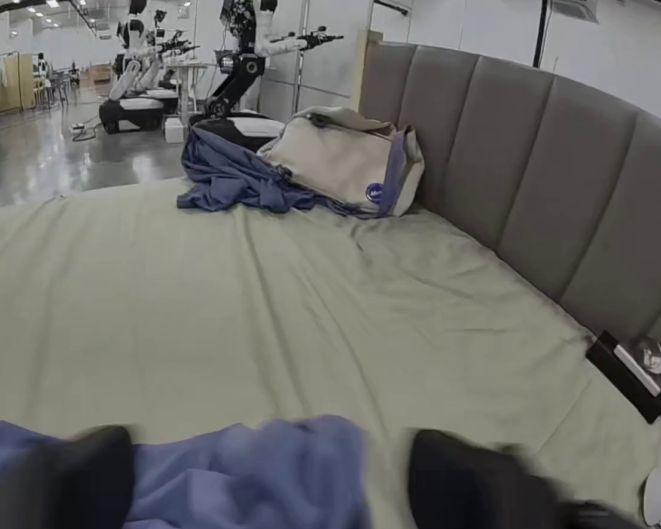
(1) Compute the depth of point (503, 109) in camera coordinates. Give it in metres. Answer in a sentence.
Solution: Along the camera's viewing axis, point (503, 109) is 0.522 metres out.
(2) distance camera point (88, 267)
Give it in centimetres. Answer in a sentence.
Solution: The camera is separated from point (88, 267) by 37.5 centimetres.
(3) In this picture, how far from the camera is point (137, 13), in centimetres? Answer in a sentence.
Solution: The camera is separated from point (137, 13) by 254.7 centimetres.
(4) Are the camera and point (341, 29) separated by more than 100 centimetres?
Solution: Yes
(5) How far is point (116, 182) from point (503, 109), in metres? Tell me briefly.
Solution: Straight-line distance, point (116, 182) to point (503, 109): 2.170 metres.
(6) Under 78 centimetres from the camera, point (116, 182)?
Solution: No
